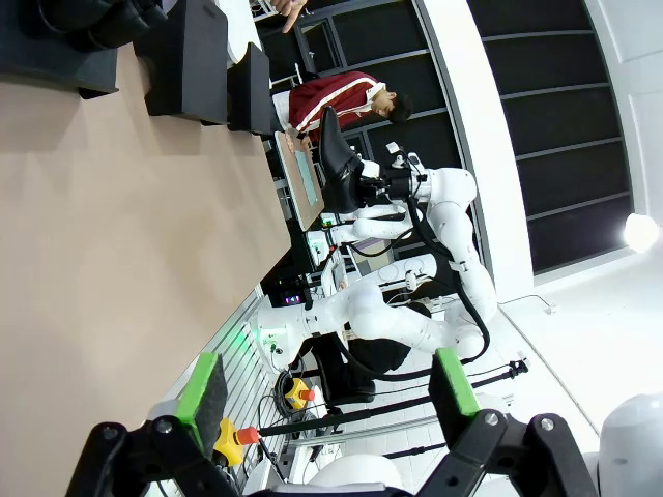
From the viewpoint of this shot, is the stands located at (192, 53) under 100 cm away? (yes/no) Yes
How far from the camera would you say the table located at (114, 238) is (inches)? Approximately 16.0 in
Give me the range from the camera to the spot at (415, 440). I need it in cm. Approximately 240.6 cm
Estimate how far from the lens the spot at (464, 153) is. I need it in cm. Approximately 423.0 cm
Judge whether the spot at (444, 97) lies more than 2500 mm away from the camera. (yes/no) Yes
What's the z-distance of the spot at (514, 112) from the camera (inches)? Approximately 151.6 in
